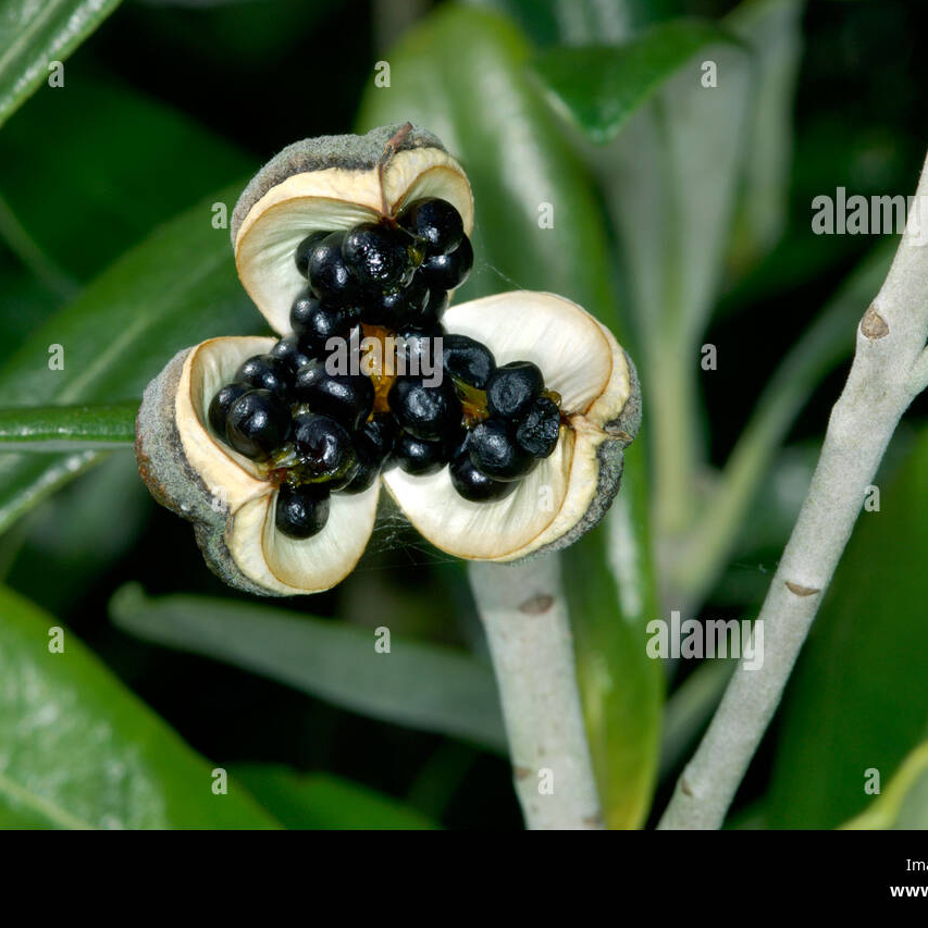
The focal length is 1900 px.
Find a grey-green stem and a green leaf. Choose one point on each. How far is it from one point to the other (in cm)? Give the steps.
Grey-green stem: at (858, 420), depth ≈ 10.4 cm
Green leaf: at (566, 260), depth ≈ 13.9 cm
Difference in the image plane ≈ 1.7 cm
Depth difference = 13.9 - 10.4 = 3.5 cm
Distance = √(difference in the image plane² + depth difference²) = √(1.7² + 3.5²) = 3.9 cm
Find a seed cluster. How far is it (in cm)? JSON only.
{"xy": [373, 399], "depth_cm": 10.9}
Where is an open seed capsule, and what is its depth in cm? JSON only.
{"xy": [474, 337], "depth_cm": 11.3}
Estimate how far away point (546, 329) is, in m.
0.109
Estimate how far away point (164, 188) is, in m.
0.178
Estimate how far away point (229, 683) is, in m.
0.187
